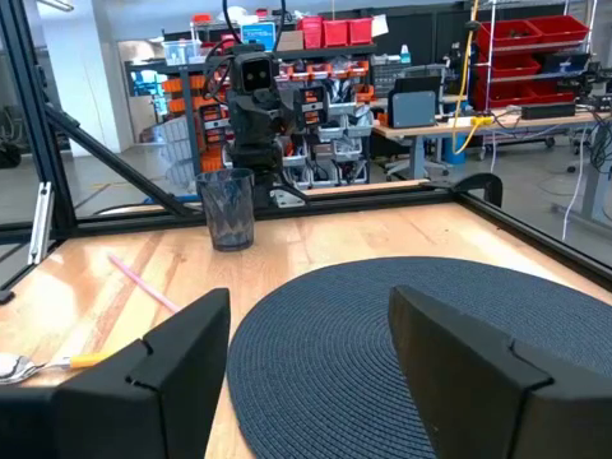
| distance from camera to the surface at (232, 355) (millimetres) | 383 |
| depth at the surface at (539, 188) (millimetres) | 3703 |
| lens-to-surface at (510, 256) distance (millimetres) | 564 |
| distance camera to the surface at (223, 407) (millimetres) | 322 |
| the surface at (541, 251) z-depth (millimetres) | 570 |
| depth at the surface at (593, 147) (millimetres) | 2838 |
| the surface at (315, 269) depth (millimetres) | 549 |
